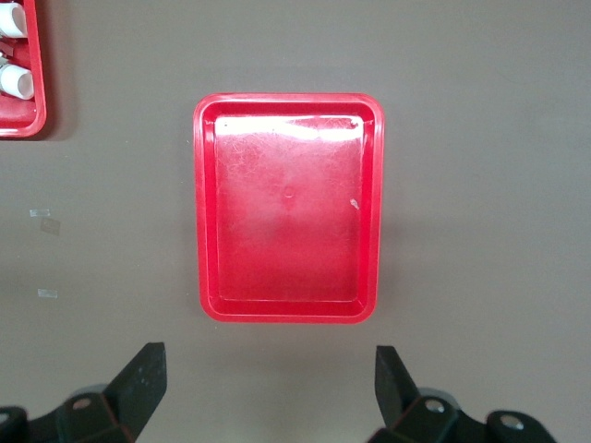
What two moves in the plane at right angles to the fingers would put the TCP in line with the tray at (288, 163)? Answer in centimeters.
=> right 0.1 cm / up 10.4 cm
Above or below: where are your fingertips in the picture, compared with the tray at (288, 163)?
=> below
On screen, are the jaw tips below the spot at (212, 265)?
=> yes
